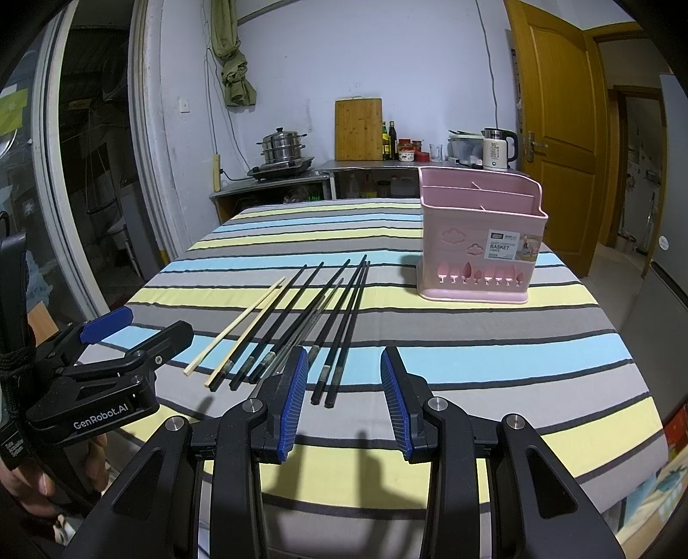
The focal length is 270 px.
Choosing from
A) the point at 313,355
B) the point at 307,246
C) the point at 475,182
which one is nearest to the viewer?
the point at 313,355

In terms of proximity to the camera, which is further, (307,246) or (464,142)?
(464,142)

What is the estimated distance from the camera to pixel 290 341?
0.26 metres

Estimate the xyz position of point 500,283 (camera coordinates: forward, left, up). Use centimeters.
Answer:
(27.0, -18.6, 0.7)

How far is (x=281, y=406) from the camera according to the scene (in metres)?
0.08

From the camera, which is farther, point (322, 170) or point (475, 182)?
point (322, 170)

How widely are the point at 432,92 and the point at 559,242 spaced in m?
1.34

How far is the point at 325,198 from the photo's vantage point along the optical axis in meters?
1.37

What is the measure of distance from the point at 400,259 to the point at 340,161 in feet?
4.83

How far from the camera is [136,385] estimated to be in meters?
0.09

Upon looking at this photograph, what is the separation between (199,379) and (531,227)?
378 mm

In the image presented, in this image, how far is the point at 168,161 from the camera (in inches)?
41.48

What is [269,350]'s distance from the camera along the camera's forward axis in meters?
0.26

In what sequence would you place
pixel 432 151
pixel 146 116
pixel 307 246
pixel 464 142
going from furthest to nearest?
1. pixel 432 151
2. pixel 464 142
3. pixel 146 116
4. pixel 307 246

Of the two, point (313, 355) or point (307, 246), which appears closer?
point (313, 355)

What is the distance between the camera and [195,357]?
252mm

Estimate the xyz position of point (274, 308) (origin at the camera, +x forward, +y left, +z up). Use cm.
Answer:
(31.8, 8.2, -2.3)

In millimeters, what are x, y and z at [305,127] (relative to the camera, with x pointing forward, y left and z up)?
(1578, 249, 1123)

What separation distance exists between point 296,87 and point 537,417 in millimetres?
2015

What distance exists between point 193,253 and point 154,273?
1725 mm

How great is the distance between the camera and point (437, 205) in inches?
11.11

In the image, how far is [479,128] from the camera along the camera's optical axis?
137.9cm

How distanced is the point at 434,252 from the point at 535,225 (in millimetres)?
122
